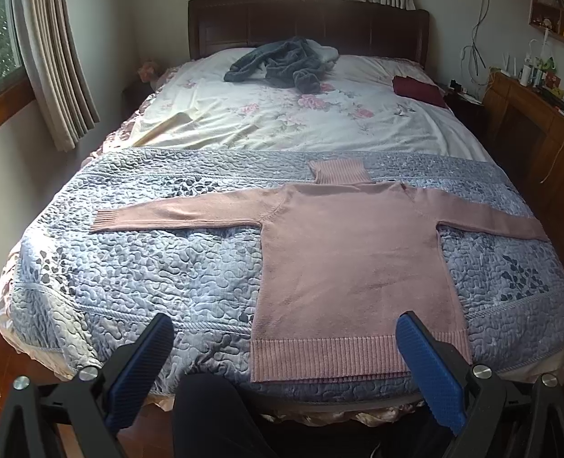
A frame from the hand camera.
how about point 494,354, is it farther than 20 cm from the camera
yes

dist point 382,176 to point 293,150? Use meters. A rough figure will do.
about 0.32 m

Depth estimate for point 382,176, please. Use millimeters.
about 829 mm

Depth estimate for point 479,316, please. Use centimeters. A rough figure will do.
about 47 cm

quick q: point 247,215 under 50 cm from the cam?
no

